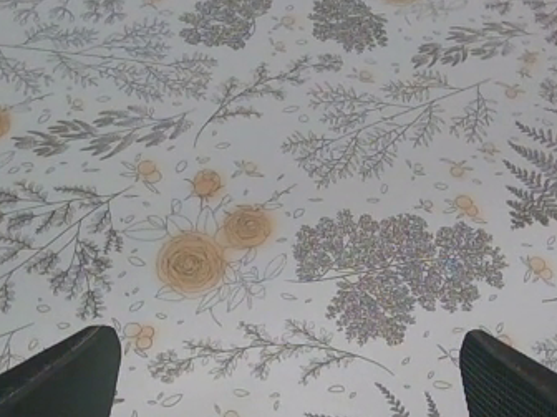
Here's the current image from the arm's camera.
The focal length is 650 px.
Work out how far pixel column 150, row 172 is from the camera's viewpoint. 40.5 centimetres
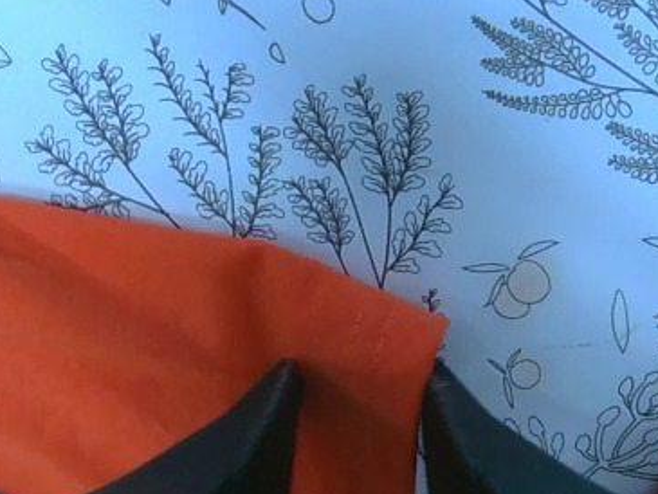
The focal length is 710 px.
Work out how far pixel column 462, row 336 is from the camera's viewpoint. 14.9 centimetres
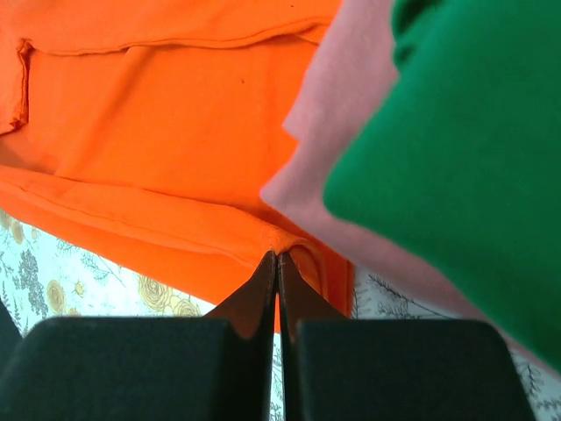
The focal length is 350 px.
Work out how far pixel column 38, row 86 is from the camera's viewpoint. 34.5 centimetres
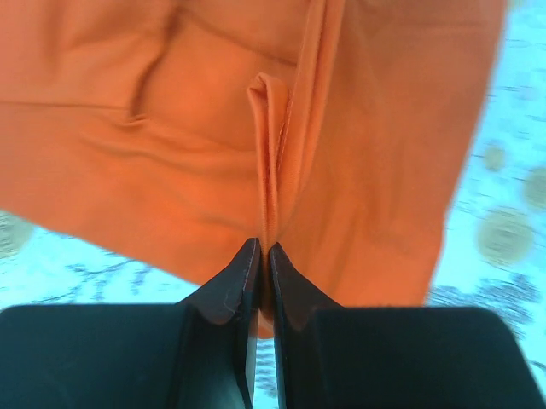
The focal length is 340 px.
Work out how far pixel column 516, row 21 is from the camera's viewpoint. 21.8 centimetres
